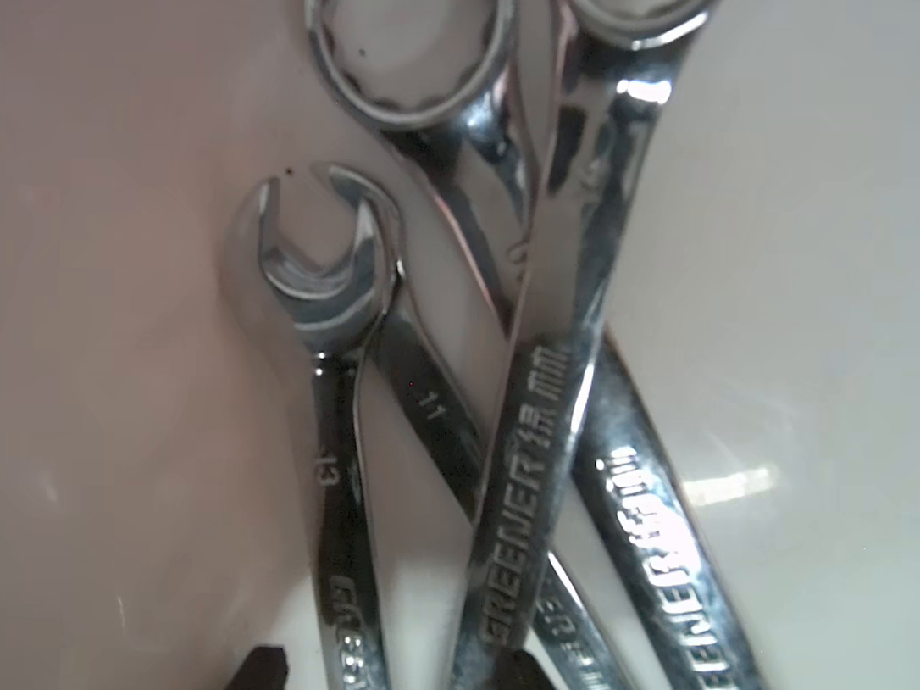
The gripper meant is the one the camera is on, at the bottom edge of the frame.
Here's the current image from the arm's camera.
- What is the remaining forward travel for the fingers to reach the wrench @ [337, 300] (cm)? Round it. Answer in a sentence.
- To be level with the wrench @ [337, 300], the gripper must still advance 3 cm.
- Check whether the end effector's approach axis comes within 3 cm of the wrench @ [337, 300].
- no
